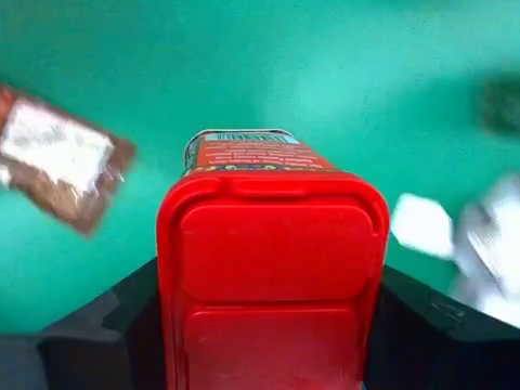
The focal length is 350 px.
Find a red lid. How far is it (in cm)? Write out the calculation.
Position in the image: (273, 303)
Opposite edges: (159, 280), (379, 280)
Apparent size = 379 - 159 = 220 px
Actual size ≈ 4.7 cm
Depth = focal length · actual size / apparent size = 350 · 4.7 / 220 = 7.5 cm
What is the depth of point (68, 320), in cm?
6.3
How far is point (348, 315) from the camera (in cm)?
7.5
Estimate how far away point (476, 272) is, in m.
0.306
